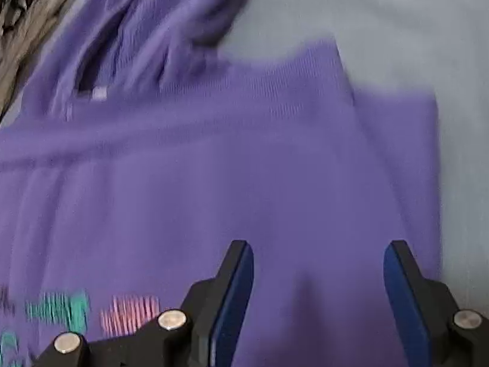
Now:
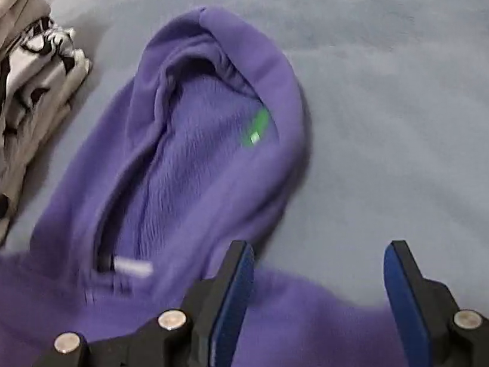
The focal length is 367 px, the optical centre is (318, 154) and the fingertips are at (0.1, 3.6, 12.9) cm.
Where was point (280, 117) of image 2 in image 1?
out of view
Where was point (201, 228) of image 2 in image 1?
[164, 41]
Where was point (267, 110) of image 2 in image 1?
out of view
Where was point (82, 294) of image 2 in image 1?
[63, 116]
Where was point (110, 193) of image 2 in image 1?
[91, 44]
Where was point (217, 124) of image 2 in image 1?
out of view
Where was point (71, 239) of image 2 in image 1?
[58, 84]
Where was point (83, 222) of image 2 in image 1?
[68, 72]
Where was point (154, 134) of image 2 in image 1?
out of view
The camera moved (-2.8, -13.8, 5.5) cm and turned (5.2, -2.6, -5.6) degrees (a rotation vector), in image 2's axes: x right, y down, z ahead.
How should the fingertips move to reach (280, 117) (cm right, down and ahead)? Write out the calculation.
In image 1: out of view, so can't triangulate
Estimated depth ≈ 27.5 cm
Right of the camera = (x - centre x) * depth / focal length = (280 - 318) * 27.5 / 367 = -2.8 cm
Down from the camera = (y - centre y) * depth / focal length = (117 - 154) * 27.5 / 367 = -2.8 cm
From the fingertips = (right, down, depth) - fingertips = (-2.8, -2.8, 27.5) - (0.1, 3.6, 12.9) = (-2.9, -6.4, 14.6) cm
Would the fingertips close on that exact spot? no
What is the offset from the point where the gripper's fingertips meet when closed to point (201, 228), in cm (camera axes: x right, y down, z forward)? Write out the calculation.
In image 1: (164, 41)
Lens distortion: too large to triangulate
Estimated depth ≈ 25.1 cm
Right of the camera ≈ -8.4 cm
Down from the camera ≈ 5.3 cm
From the fingertips = (right, down, depth) - fingertips = (-8.4, 5.3, 25.1) - (0.1, 3.6, 12.9) = (-8.5, 1.7, 12.2) cm
Would the fingertips close on that exact spot? no
